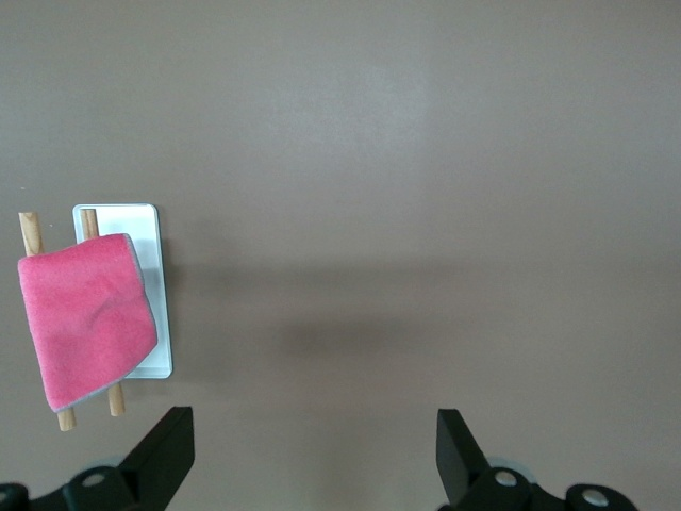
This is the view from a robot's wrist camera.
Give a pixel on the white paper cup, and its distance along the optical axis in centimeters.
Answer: I can't see the white paper cup here.
Answer this for the image: the towel closer to the camera than the spot at (196, 148)? Yes or no?
Answer: Yes.
Measure how far the spot at (53, 397) and the spot at (222, 119) are from each other.
Answer: Roughly 36.5 centimetres.
Need depth of the spot at (211, 200) from the camera.
Answer: It's roughly 52.6 centimetres from the lens.
